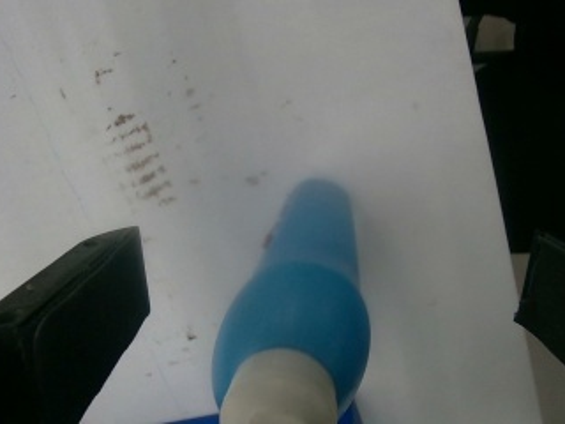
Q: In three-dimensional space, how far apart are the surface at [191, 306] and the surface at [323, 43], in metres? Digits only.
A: 0.222
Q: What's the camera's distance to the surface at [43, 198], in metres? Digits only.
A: 0.305
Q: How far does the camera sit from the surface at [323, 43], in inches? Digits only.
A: 9.8
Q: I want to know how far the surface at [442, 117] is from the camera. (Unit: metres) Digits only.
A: 0.253
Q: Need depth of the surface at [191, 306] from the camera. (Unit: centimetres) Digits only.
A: 31.4
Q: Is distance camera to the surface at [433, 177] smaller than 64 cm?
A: Yes.
